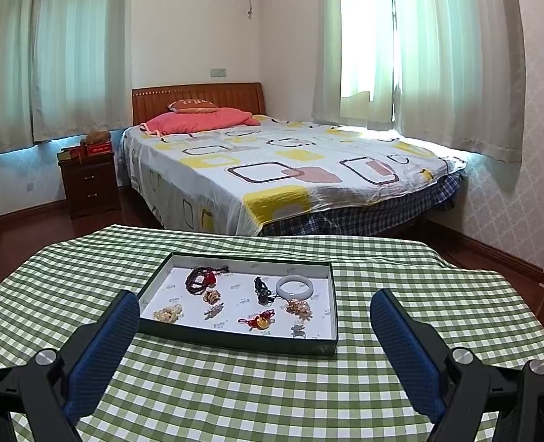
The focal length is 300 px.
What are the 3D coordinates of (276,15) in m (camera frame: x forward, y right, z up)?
(2.524, 0.068, 2.028)

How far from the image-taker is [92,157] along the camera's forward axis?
1.987m

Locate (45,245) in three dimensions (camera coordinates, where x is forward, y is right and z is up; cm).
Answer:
(164.6, -153.4, -18.3)

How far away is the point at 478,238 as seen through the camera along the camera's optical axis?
1563 mm

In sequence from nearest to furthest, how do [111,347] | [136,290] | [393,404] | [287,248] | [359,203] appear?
1. [111,347]
2. [393,404]
3. [136,290]
4. [287,248]
5. [359,203]

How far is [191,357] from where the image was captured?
0.402 meters

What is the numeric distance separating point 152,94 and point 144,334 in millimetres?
2496

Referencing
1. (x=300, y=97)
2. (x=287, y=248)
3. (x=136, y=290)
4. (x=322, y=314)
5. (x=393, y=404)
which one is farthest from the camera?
(x=300, y=97)

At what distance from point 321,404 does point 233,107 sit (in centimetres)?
293.2

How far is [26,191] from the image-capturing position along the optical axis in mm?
2003

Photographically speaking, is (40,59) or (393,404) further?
(40,59)

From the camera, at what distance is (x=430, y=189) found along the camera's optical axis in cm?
136.1

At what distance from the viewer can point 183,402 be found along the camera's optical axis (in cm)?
32.7

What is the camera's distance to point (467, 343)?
397 mm

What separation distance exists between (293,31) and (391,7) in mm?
1112

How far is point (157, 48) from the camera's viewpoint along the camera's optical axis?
7.601 ft

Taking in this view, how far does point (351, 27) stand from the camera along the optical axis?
1.814m

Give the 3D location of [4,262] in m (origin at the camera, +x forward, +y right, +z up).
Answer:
(1.393, -1.731, -0.295)

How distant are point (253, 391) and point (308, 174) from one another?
81.9 centimetres

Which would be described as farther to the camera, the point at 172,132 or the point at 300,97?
the point at 300,97

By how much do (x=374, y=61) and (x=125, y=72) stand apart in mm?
1949

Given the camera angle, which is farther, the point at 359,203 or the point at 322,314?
the point at 359,203

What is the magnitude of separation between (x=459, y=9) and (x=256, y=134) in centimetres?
156.7
